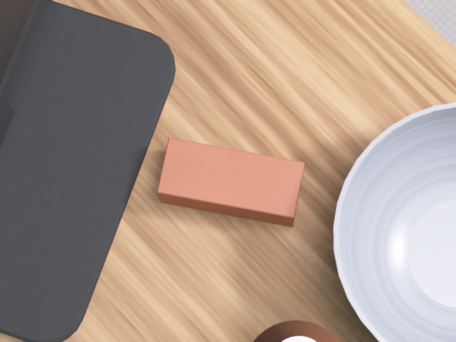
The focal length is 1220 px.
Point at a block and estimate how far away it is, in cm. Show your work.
Position in the image: (230, 182)
Edges: (161, 169), (299, 194)
Size in pixels = √((299 - 161)² + (194 - 169)²) = 140 px
True size ≈ 8.8 cm
Depth = focal length × true size / size in pixels = 1220 × 8.8 / 140 = 76.7 cm
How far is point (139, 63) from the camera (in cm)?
81.0
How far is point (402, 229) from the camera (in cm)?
78.2
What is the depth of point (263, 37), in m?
0.82
